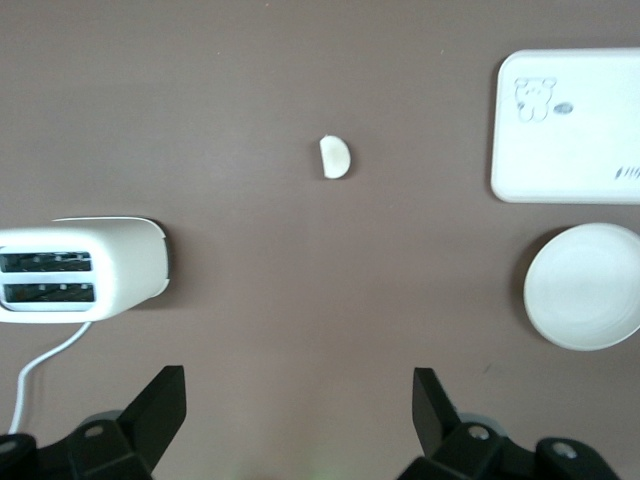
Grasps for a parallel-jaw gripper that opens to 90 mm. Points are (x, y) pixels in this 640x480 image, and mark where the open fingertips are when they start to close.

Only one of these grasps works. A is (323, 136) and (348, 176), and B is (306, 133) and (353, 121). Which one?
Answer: A

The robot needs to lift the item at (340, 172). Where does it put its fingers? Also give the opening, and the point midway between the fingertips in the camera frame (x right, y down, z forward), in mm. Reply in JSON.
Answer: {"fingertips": [[317, 160], [355, 154]], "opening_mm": 60, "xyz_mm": [20, -136, 608]}

